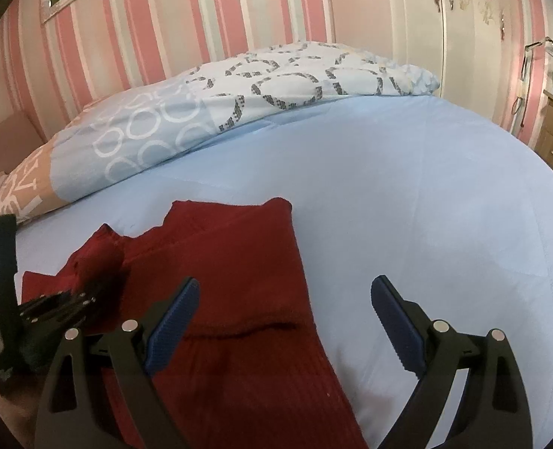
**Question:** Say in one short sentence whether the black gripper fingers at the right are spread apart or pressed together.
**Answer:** The gripper fingers at the right are spread apart.

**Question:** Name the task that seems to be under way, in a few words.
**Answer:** Folding clothing on a bed

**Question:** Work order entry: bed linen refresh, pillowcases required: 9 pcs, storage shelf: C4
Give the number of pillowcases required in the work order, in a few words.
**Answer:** 9 pcs

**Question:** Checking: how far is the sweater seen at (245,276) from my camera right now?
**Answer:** 22.8 cm

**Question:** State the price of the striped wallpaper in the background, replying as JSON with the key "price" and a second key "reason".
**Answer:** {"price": null, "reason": "can't tell from the photo"}

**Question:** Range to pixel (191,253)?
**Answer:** 26.2 cm

